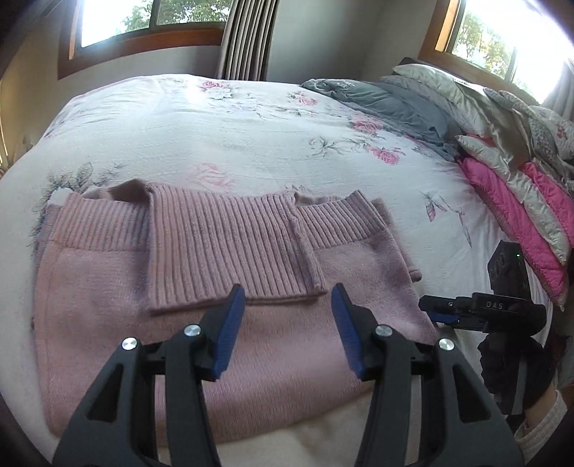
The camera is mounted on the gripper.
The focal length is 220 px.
How do pixel column 203, row 241 and the bed at column 222, row 121 compare, which is closer to the camera? Answer: pixel column 203, row 241
What's the range from the camera to pixel column 236, row 355? Answer: 6.4 in
Which of pixel column 328, row 293 and pixel column 207, row 327 is the camera farther from? Answer: pixel column 328, row 293
Find the depth of pixel column 473, row 199. Answer: 20.6 in
Is pixel column 208, row 396 further away from the camera than pixel column 408, row 234? Return a boolean. Answer: false
Estimate the true distance between the bed at column 222, row 121 and pixel column 203, row 241. Answer: 14.6 in
Based on this photo, what's the distance between pixel column 473, row 199 and pixel column 207, row 327? Answer: 31.1 in
Not the pixel distance, the real one: how far is pixel column 328, row 293 from pixel column 236, row 355? Answer: 4.8 in
